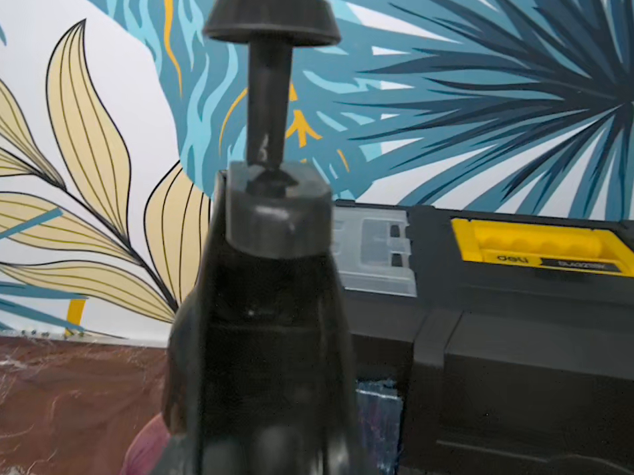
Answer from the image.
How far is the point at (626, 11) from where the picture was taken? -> 41.5 cm or so.
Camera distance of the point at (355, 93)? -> 44.5 cm from the camera.
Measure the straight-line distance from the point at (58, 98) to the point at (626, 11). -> The distance is about 54.8 cm.
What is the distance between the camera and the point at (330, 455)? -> 7.8 cm.
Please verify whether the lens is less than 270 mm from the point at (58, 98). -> Nope
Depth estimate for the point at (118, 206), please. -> 49.1 cm.
